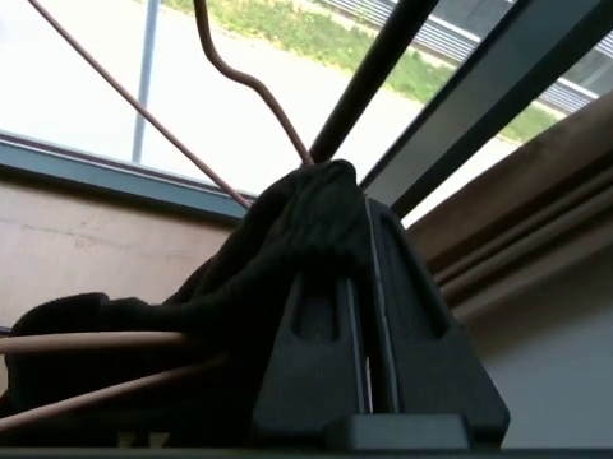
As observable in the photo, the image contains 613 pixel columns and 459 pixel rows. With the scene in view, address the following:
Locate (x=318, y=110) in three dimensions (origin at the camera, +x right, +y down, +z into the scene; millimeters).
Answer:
(36, -333, 1153)

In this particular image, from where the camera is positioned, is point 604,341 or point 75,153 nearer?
point 604,341

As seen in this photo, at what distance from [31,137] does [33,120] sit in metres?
0.058

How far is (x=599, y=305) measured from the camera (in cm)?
92.3

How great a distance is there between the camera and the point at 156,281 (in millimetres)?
1209

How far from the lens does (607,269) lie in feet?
2.991

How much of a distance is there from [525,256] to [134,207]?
1114 millimetres

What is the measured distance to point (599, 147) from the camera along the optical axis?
72.3 centimetres

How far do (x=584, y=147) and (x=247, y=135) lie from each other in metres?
0.870

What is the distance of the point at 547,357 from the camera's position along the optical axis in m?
1.077

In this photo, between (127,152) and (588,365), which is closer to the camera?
(588,365)

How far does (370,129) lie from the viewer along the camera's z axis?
1.198m

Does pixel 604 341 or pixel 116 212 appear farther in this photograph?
pixel 116 212

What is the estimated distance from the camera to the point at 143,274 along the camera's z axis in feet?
3.948

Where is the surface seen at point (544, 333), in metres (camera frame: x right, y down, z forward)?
(0.648, 0.283, 1.091)

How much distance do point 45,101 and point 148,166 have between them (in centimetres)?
32.3

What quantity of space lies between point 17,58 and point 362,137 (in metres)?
0.915

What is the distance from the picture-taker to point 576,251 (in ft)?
2.718

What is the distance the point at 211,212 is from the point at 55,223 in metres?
0.435

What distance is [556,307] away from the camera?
1045 millimetres

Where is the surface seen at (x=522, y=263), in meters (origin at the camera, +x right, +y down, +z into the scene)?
(0.517, 0.081, 0.962)
